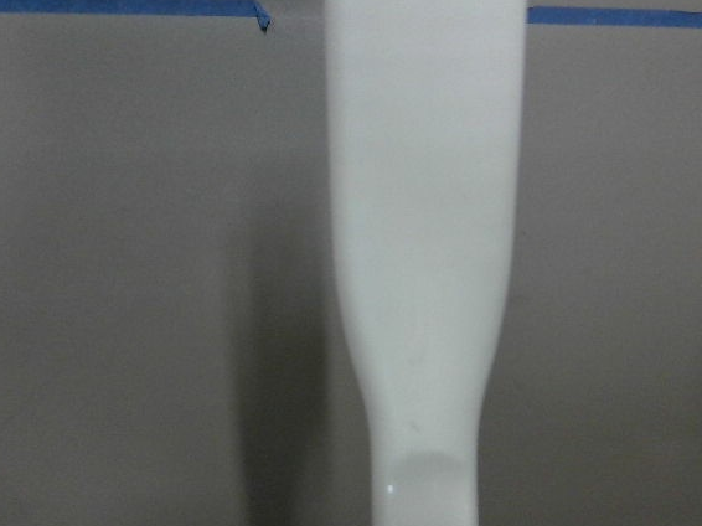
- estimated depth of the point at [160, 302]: 34.1 cm
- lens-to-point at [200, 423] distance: 35.1 cm
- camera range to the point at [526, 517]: 37.8 cm
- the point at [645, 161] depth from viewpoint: 35.8 cm
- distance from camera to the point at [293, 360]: 35.2 cm
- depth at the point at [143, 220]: 33.5 cm
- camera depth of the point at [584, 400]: 37.2 cm
